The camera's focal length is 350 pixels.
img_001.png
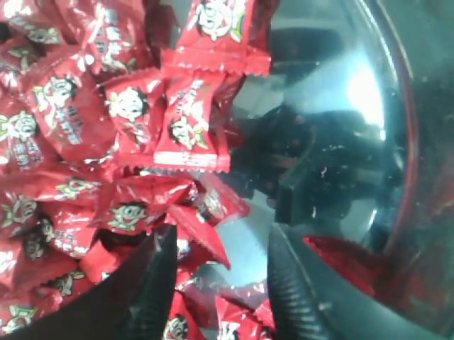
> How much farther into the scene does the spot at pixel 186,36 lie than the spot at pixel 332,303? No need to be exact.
~4 centimeters
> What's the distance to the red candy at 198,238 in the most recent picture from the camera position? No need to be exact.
~13 centimeters
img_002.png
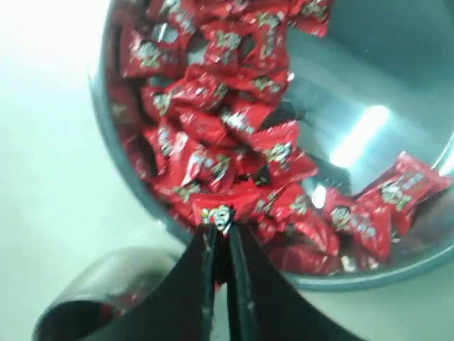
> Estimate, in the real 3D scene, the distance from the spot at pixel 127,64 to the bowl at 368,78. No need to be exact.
~14 centimeters
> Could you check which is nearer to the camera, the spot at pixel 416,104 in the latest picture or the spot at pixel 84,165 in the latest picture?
the spot at pixel 416,104 in the latest picture
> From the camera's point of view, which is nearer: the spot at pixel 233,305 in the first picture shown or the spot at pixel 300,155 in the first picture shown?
the spot at pixel 300,155 in the first picture shown
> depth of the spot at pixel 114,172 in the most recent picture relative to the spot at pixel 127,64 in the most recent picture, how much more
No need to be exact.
~4 centimeters
